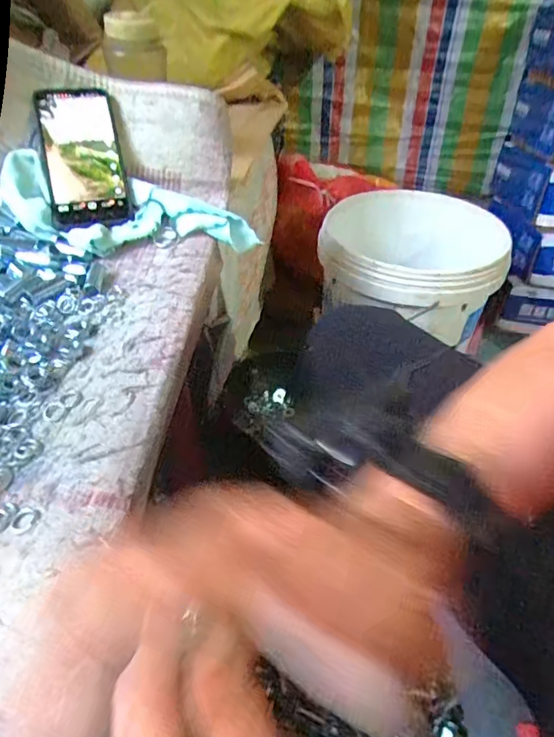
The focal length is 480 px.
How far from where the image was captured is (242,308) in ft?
2.388

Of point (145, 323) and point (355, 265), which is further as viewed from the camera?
point (355, 265)

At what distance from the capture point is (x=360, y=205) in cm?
86.4

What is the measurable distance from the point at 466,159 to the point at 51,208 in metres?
1.089

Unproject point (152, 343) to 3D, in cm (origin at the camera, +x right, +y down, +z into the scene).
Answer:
(-9.3, -1.9, 35.6)

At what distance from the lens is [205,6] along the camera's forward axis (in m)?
0.881

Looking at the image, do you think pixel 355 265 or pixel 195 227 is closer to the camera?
pixel 195 227

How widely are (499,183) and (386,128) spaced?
0.314 m

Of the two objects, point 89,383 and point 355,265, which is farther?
point 355,265

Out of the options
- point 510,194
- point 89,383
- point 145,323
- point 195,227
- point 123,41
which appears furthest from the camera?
point 510,194

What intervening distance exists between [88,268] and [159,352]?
128mm

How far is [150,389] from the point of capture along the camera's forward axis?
0.323 metres

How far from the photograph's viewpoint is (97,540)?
24.5 cm

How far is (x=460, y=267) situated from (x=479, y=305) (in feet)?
0.657

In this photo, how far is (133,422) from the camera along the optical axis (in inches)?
11.90

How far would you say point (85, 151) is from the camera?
0.481 metres

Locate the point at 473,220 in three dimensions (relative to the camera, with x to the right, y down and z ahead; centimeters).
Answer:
(35.1, -26.5, 85.0)

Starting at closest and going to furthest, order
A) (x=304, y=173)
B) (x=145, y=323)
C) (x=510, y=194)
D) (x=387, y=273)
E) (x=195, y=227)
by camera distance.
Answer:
(x=145, y=323)
(x=195, y=227)
(x=387, y=273)
(x=304, y=173)
(x=510, y=194)

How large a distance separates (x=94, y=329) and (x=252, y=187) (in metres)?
0.464

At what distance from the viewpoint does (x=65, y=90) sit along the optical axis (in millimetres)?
491

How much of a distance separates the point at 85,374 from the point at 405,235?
74.6cm

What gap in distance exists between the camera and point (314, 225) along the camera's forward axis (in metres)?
0.957

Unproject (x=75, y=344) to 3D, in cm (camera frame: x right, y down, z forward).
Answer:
(-14.9, -1.8, 35.5)
